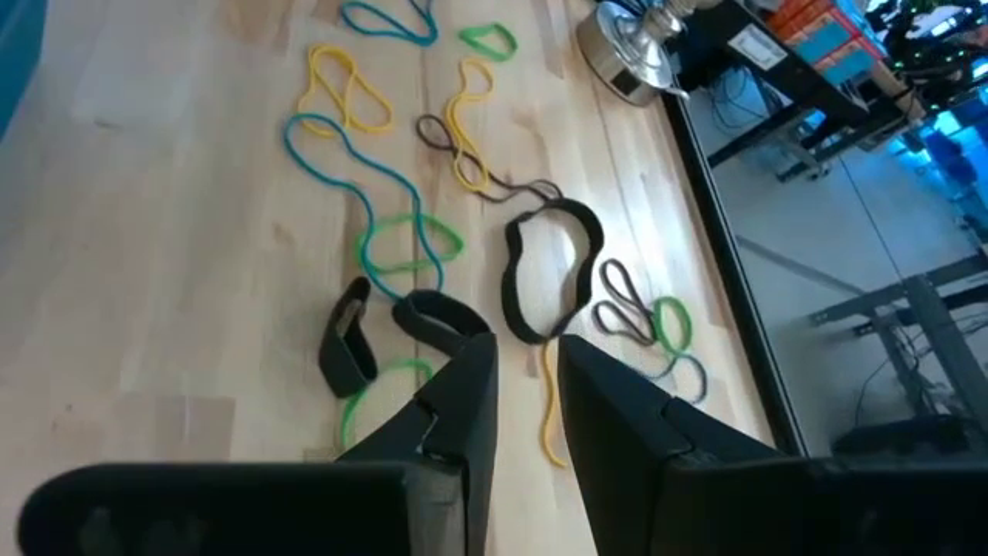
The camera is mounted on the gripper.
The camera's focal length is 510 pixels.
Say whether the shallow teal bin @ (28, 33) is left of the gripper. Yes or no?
yes
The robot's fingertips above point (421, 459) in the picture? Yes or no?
Yes.
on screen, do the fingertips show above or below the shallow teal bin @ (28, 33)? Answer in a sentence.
The fingertips appear below the shallow teal bin @ (28, 33) in the shot.
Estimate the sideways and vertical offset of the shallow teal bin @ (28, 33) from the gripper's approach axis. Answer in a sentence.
In the gripper's frame, pointing the fingers straight at the shallow teal bin @ (28, 33) calls for a shift of 19.5 centimetres left and 7.6 centimetres up.
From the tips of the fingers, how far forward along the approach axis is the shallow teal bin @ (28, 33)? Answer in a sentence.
Along the gripper's pointing direction, the shallow teal bin @ (28, 33) lies ahead of the fingertips by 12.4 centimetres.
